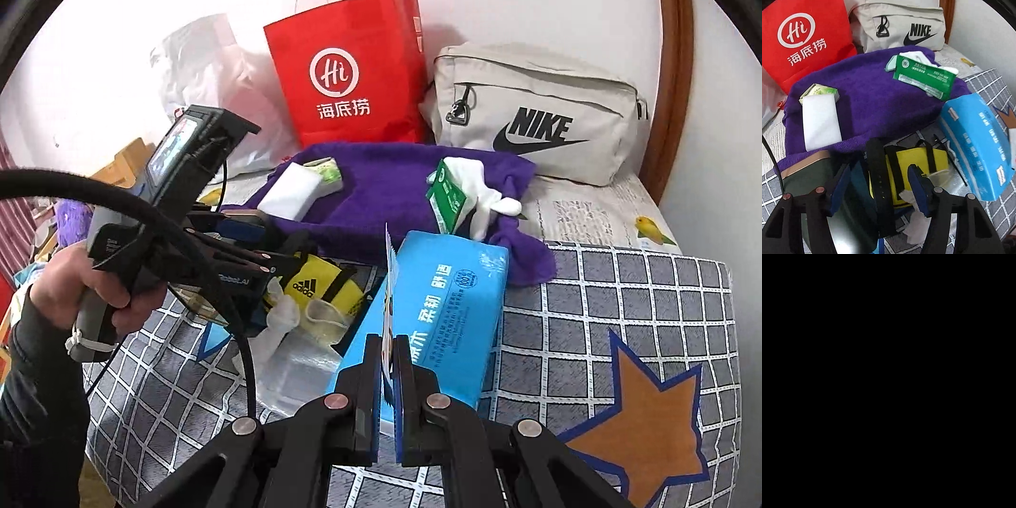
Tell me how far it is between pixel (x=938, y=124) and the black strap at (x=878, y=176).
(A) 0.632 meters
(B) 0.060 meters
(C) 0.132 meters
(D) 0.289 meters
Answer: (C)
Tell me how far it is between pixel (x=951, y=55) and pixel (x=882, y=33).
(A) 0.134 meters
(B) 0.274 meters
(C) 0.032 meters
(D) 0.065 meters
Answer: (B)
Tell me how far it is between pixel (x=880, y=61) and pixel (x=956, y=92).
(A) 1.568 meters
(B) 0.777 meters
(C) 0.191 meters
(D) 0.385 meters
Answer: (C)
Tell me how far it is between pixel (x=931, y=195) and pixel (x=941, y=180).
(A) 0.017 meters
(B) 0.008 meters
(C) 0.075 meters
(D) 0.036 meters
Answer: (C)
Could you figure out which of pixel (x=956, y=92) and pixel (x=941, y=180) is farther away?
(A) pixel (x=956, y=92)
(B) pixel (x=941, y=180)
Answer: (A)
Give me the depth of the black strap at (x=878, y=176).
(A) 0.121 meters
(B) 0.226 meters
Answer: (A)
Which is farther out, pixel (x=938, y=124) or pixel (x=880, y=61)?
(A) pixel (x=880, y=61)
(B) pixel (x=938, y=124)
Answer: (A)
